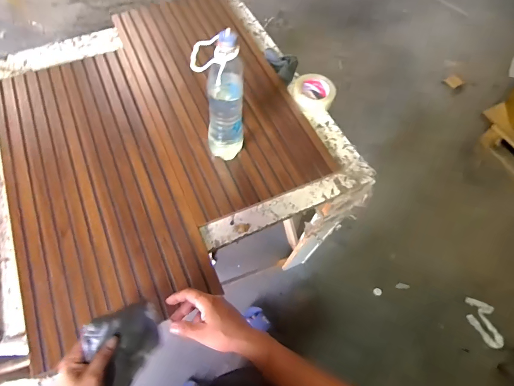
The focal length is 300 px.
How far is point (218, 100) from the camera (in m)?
0.572
